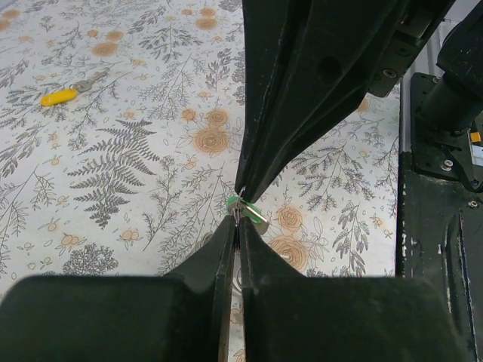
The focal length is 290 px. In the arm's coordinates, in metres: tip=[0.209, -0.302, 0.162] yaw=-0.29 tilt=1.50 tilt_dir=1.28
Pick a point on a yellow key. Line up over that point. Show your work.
Yellow key: pixel (59, 97)
Spot straight below the gripper: (231, 299)
Error right in the image ≈ -0.241 m
Error up in the image ≈ 0.259 m
Image right, in the arm's axes = (cos(yaw), sin(yaw)) = (cos(-0.29), sin(-0.29)) = (0.958, -0.286)
Image up, in the arm's axes = (-sin(yaw), cos(yaw)) = (0.286, 0.958)
Move = error right · image right + error up · image up = -0.241 · (0.958, -0.286) + 0.259 · (0.286, 0.958) = (-0.157, 0.317) m
Goal = tip + move = (0.209, -0.302) + (-0.157, 0.317) = (0.052, 0.015) m
Length of the move = √((-0.157)² + 0.317²) = 0.354 m
Already lined up (within 0.02 m)? 0.354 ≥ 0.02, so no
